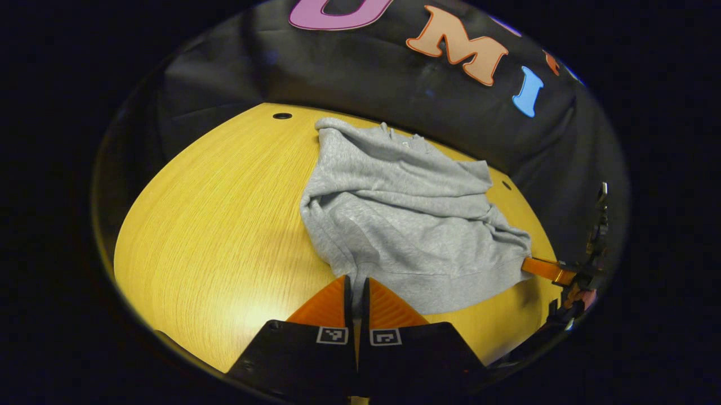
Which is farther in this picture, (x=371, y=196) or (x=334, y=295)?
(x=371, y=196)

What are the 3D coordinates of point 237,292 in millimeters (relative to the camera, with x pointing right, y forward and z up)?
(-117, 123, -93)

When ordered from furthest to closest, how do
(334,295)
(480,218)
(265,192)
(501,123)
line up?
1. (501,123)
2. (480,218)
3. (265,192)
4. (334,295)

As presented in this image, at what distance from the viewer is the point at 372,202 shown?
24.1 centimetres

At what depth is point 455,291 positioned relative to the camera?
0.173m

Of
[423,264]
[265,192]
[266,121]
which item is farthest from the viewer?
[266,121]

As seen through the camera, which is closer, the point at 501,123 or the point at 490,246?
the point at 490,246

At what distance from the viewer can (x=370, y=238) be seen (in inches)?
7.55

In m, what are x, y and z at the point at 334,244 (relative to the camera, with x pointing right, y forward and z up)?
(-0.025, 0.169, -0.042)

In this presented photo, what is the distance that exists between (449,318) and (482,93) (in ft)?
2.184

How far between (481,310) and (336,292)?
209mm

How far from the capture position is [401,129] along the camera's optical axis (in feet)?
1.743

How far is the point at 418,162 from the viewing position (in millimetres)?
314

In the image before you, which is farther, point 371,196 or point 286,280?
point 371,196

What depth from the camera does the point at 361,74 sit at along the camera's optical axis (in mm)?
380

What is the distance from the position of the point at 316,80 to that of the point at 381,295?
0.588 metres

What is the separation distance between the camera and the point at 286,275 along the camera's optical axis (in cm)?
15.3

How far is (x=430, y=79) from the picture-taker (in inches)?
14.47

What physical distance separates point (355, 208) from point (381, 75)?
461 millimetres

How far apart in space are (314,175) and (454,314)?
0.263m

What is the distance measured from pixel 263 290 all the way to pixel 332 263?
0.075 m

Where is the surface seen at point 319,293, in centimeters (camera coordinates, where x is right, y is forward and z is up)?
(-2.8, 10.7, -6.8)

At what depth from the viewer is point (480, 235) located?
0.245m
